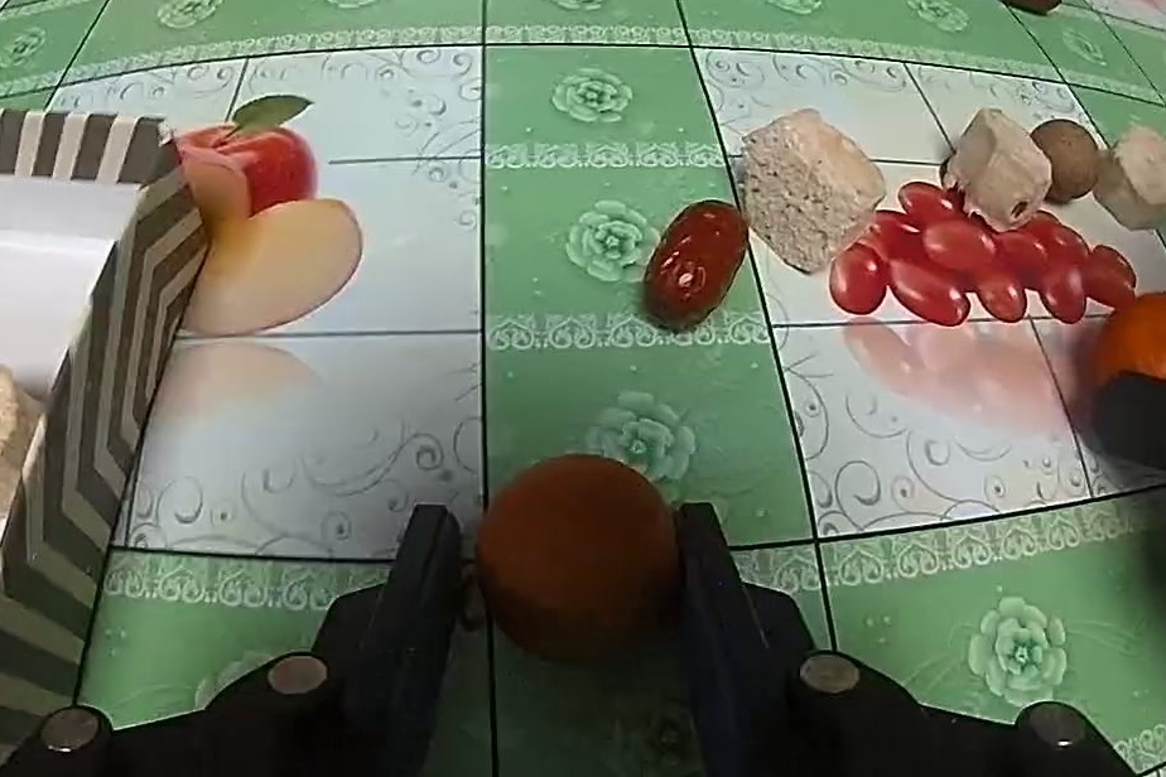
If the picture were gradually cropped from its right side, which of the brown ball or the red date would survive longer? Format: JSON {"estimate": "the red date"}
Starting at the red date in the picture, which horizontal direction leads toward the brown ball, left or right? Format: JSON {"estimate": "right"}
If the image were flipped top to bottom before planning, on which side, left or right, would the white box at (83, 429) appear? Format: JSON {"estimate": "left"}
Sorting objects by depth in ascending order, with depth measured from the camera, which comes last, the brown ball or the orange at (576, 559)? Format: JSON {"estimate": "the brown ball"}
After rotating the image 180 degrees, would the brown ball be shown higher than the orange at (576, 559)? Format: JSON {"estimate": "no"}
